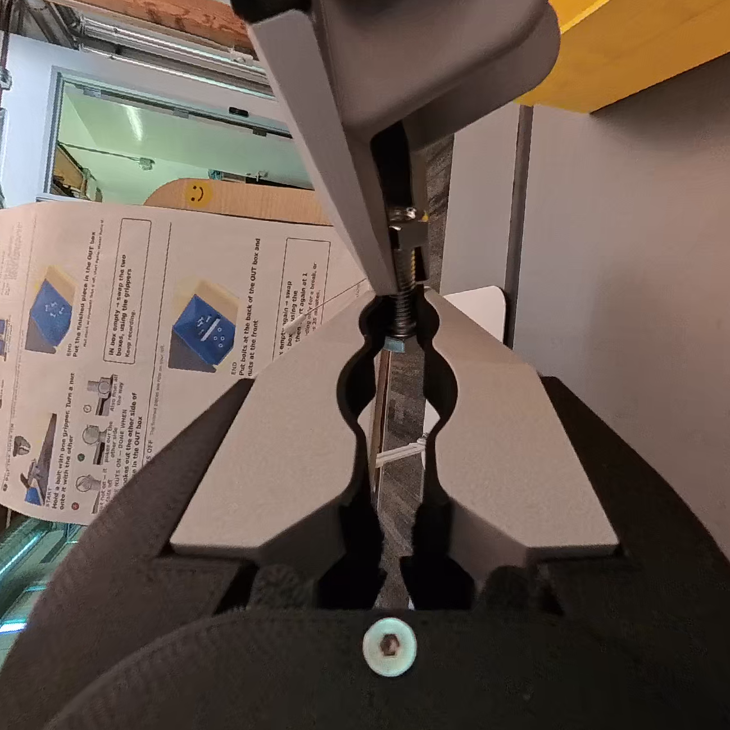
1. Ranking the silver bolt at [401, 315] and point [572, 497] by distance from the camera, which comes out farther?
silver bolt at [401, 315]
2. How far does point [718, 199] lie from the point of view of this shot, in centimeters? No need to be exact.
23
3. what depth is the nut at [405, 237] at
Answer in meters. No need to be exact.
0.12
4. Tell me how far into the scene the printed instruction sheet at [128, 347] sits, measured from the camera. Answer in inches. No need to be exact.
16
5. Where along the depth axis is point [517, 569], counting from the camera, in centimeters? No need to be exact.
6
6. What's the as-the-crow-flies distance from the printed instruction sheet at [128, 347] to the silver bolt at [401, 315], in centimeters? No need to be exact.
36
